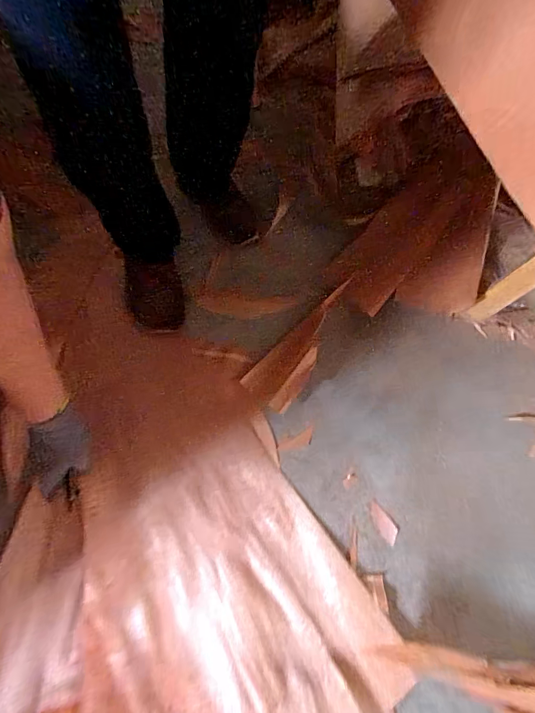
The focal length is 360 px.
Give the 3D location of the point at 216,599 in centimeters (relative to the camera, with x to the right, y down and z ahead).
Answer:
(-6.7, 32.3, 48.2)

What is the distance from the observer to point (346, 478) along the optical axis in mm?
567

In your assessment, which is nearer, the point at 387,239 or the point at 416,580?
the point at 416,580

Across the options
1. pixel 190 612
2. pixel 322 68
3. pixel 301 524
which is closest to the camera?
pixel 190 612

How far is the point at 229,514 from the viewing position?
1.740 ft

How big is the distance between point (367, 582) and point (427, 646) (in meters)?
0.099

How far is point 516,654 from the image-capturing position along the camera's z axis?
1.538ft

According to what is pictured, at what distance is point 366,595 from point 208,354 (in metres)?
0.437

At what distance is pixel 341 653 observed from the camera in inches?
18.29

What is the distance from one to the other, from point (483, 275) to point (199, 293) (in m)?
0.516

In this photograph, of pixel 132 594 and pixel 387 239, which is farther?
pixel 387 239

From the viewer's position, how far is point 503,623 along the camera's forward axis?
0.486 metres

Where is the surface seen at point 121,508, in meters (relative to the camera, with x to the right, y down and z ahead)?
(-0.207, 0.215, 0.513)

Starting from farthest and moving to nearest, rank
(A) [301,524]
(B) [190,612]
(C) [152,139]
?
1. (C) [152,139]
2. (A) [301,524]
3. (B) [190,612]

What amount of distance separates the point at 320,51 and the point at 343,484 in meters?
0.789

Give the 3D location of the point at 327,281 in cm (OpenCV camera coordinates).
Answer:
(12.6, -15.9, 76.6)

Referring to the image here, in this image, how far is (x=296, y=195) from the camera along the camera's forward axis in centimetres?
76.4

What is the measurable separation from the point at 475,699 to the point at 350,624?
17.0 centimetres

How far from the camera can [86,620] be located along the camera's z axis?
466 mm

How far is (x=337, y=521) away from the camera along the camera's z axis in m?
0.541

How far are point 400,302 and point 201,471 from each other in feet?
1.592

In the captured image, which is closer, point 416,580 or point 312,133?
point 416,580

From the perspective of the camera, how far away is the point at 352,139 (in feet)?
2.438
